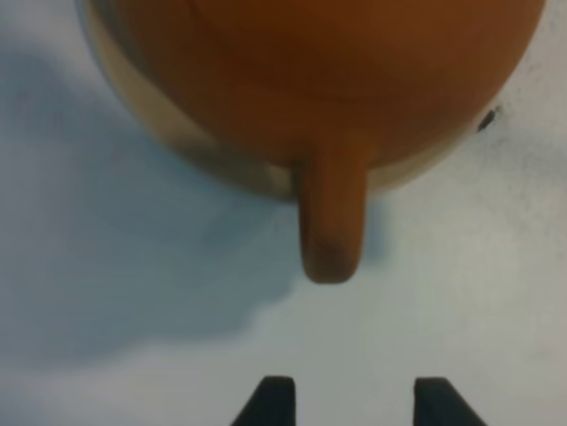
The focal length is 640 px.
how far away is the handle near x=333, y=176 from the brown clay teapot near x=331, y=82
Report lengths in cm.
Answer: 1.8 cm
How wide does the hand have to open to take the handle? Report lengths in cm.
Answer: 1.3 cm
